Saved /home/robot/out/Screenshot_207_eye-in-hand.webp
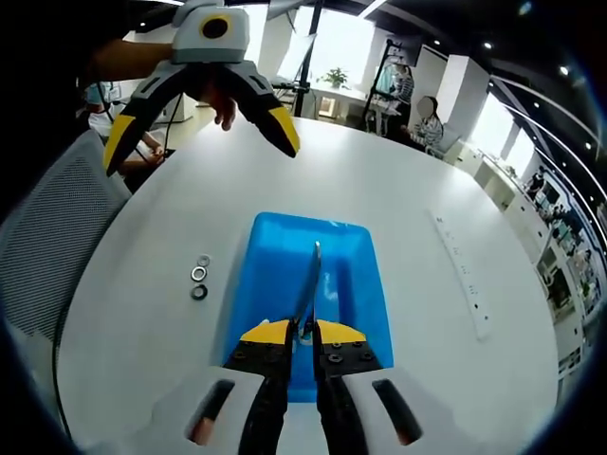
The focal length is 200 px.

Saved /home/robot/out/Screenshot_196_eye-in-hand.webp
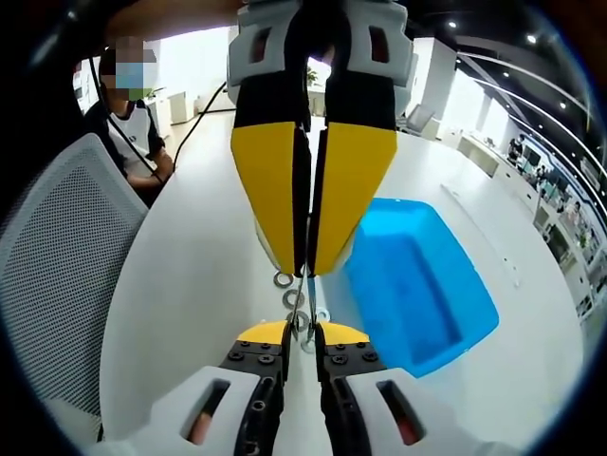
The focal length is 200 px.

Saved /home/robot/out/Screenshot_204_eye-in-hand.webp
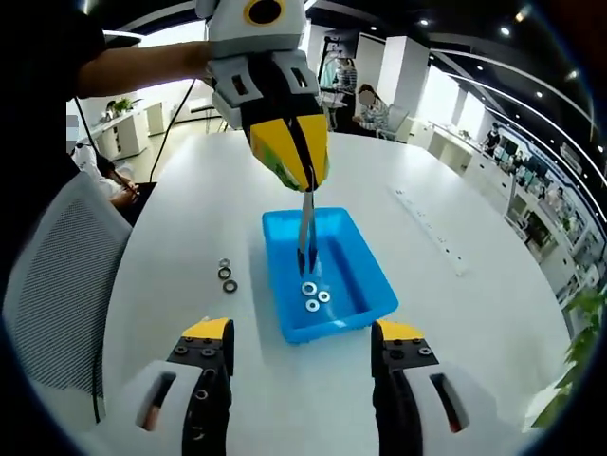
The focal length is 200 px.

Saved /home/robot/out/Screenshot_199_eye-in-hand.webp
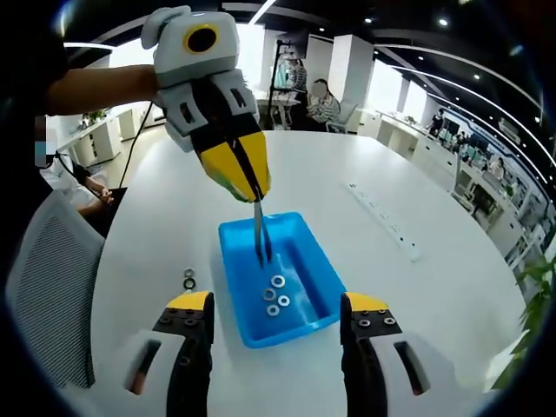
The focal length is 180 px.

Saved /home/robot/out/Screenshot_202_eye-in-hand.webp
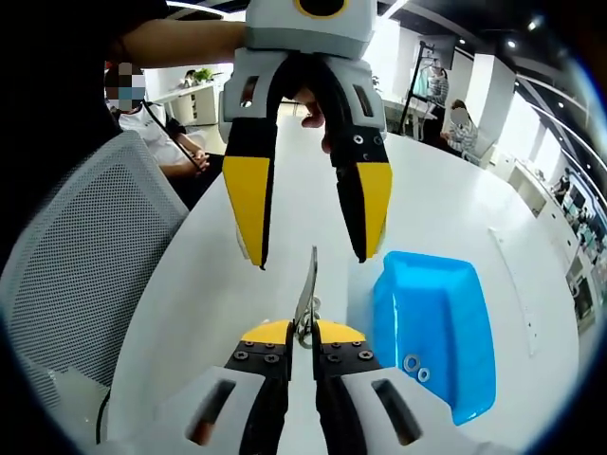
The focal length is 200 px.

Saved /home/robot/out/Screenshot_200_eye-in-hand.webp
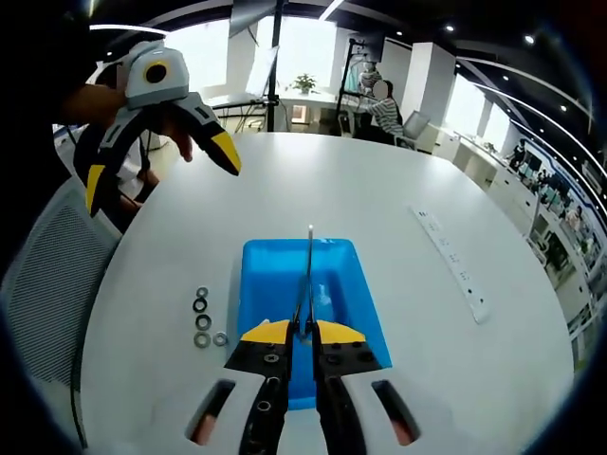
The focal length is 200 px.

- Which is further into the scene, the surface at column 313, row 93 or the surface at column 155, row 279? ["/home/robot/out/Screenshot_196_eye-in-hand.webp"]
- the surface at column 313, row 93
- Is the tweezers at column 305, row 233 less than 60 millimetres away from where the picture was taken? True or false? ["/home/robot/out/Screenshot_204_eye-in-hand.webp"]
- false
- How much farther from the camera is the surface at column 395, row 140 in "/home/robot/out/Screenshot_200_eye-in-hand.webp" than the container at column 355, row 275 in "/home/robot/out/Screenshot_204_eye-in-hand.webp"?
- 1590 millimetres
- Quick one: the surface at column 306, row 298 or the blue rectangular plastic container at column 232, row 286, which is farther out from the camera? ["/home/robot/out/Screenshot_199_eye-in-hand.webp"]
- the surface at column 306, row 298
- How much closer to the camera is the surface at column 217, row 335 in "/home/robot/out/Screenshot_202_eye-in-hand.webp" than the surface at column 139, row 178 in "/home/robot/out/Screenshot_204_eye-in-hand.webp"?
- 1531 millimetres
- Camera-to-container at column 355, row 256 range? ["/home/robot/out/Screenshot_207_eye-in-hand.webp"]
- 221 millimetres
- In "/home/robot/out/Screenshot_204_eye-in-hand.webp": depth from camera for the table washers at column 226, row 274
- 246 millimetres
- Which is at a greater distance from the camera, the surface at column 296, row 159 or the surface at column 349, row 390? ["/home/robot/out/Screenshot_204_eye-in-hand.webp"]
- the surface at column 349, row 390
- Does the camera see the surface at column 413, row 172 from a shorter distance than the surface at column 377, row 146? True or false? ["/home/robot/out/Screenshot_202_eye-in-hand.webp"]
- false
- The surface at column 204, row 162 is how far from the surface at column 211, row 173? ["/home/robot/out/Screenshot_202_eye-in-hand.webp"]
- 60 millimetres
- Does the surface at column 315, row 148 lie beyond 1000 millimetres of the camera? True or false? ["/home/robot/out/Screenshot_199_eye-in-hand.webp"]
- false
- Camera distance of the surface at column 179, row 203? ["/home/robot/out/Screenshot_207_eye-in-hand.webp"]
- 261 millimetres
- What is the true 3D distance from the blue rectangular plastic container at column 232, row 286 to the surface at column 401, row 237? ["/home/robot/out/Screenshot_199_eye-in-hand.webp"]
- 352 millimetres
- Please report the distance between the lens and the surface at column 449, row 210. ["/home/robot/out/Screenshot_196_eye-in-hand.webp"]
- 313 millimetres
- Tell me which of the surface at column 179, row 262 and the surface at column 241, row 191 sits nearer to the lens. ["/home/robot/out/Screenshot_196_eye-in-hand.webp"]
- the surface at column 179, row 262
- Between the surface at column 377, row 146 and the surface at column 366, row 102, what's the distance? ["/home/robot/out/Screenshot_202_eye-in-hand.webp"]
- 29 millimetres
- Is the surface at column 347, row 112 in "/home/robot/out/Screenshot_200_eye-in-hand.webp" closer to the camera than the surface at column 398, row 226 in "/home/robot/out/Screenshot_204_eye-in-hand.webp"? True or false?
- false
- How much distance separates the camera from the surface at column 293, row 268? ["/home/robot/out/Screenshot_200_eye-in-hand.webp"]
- 242 millimetres
